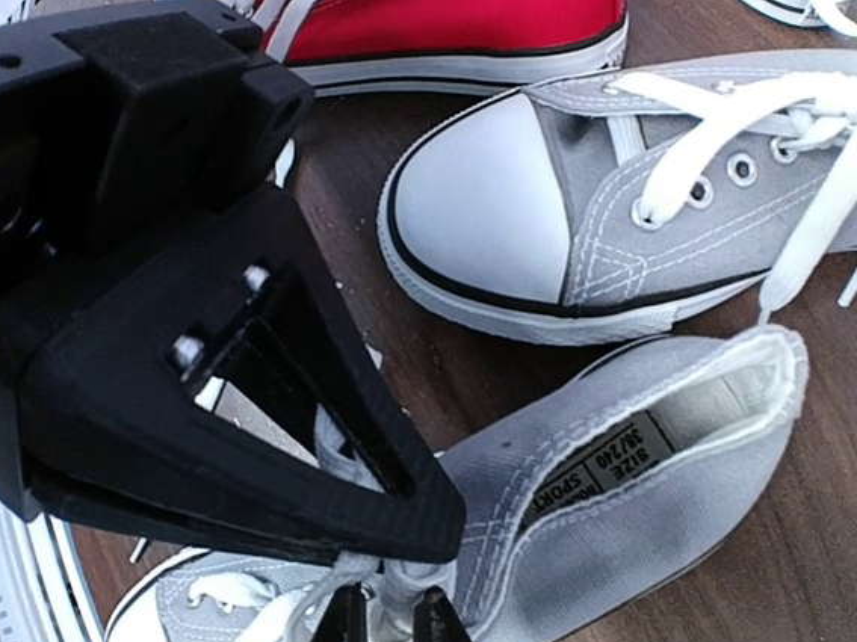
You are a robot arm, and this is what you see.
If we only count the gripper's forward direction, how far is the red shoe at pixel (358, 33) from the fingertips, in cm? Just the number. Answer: 14.7
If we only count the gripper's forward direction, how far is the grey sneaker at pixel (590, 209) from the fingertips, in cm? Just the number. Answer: 6.2
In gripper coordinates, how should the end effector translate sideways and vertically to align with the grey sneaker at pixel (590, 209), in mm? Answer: 52 to the right / 67 up
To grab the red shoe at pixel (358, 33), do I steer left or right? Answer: left
